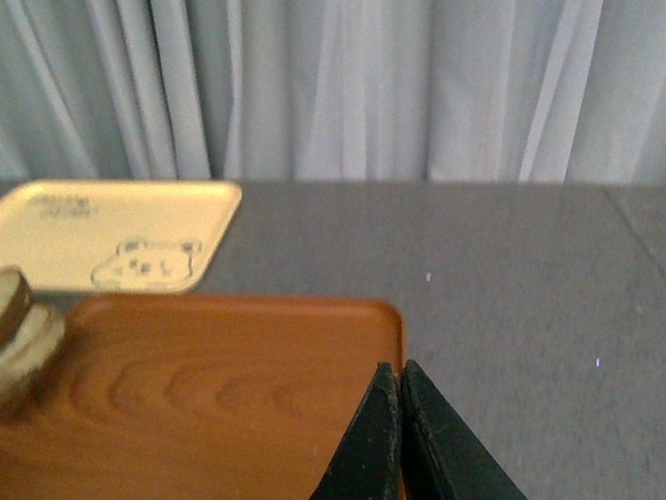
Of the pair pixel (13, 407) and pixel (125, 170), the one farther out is pixel (125, 170).
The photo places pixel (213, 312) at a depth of 19 inches.
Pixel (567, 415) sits 15 inches from the camera.
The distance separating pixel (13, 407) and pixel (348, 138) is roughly 18 inches.
